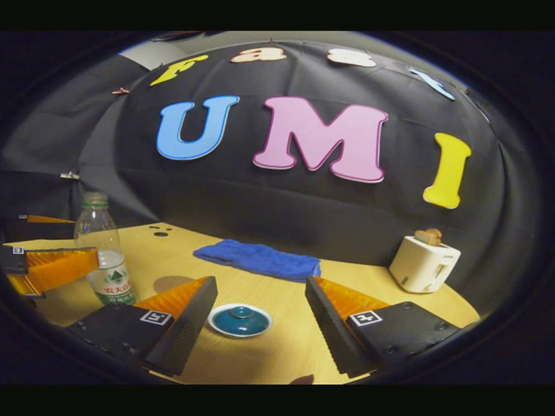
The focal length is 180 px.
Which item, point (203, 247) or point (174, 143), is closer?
point (203, 247)

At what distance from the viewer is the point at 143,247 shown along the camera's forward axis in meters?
0.39

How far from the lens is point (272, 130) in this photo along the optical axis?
18.67 inches

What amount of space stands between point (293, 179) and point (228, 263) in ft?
1.04

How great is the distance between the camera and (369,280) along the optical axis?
0.41 metres

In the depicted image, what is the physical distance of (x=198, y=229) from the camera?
0.61 m

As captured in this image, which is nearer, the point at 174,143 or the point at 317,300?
the point at 317,300

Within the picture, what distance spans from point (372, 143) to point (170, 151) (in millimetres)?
689

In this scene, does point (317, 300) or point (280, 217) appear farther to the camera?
point (280, 217)

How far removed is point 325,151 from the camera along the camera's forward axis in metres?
0.46

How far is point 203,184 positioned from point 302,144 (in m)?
0.36

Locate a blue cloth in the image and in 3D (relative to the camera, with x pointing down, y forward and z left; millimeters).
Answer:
[259,260], at (165, 470, 50)

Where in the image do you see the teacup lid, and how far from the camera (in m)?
(239, 319), 0.188 m

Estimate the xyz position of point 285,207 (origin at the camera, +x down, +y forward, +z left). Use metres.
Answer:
(-0.003, 0.526, -0.025)

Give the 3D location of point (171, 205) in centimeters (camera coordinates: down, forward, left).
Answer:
(-2.0, 60.5, 41.7)

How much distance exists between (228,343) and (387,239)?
55.1cm

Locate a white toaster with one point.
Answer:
[422,263]

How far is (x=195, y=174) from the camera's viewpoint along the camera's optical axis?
55.3 cm

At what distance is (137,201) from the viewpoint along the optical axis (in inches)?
21.95

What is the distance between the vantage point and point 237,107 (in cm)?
46.8

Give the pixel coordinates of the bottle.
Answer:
(104, 257)
